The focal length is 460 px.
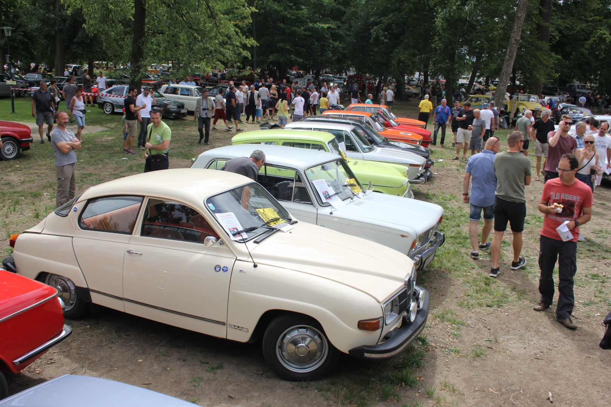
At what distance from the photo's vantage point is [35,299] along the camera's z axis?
355cm

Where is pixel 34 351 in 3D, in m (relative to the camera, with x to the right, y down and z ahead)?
(-2.11, 1.16, 3.55)

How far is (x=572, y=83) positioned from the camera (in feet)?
158

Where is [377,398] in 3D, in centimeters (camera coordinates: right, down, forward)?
(62, 167, 390)

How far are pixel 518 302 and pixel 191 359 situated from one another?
417 centimetres

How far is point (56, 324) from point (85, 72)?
3524 centimetres

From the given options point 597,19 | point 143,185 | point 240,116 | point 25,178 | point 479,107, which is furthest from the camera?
point 597,19

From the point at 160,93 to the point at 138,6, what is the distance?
6209mm

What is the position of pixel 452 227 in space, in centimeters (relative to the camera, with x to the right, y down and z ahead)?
(285, 47, 888)

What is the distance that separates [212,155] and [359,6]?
124 feet

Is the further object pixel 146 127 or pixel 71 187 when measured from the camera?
pixel 146 127

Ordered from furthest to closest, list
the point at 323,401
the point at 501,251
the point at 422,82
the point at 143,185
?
the point at 422,82 > the point at 501,251 > the point at 143,185 > the point at 323,401

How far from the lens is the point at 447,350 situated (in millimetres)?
4781

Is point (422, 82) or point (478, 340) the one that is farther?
point (422, 82)

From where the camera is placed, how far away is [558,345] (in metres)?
4.97

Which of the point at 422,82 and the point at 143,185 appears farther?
the point at 422,82

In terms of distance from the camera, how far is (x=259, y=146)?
283 inches

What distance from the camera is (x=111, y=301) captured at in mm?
4574

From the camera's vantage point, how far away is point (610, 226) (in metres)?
9.27

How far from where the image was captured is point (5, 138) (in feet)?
39.3

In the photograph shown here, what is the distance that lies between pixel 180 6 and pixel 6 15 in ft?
110

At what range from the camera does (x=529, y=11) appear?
27547 millimetres

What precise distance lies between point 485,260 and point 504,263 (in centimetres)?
29
